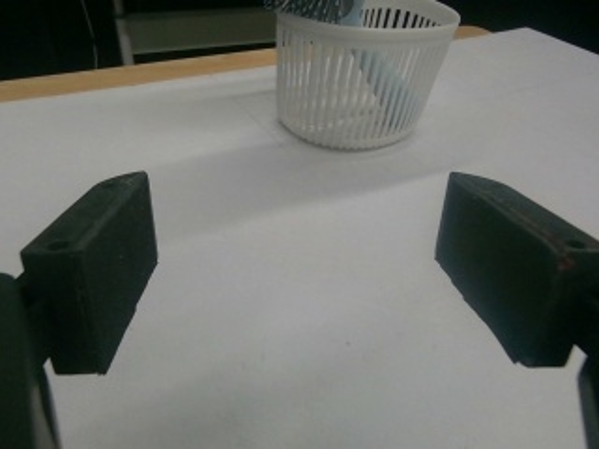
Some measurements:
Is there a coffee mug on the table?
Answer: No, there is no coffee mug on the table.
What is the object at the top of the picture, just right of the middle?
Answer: A white slotted plastic basket
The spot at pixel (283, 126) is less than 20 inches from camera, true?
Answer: Yes.
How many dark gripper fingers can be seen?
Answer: Two
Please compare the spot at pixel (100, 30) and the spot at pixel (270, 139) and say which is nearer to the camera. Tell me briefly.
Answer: The closer one is the spot at pixel (270, 139).
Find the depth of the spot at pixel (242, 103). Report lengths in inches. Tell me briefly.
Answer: Looks like 14.7 inches.
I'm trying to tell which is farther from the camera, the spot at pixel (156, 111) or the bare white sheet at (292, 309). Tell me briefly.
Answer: Looks like the spot at pixel (156, 111).
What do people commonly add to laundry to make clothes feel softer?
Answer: Fabric softener
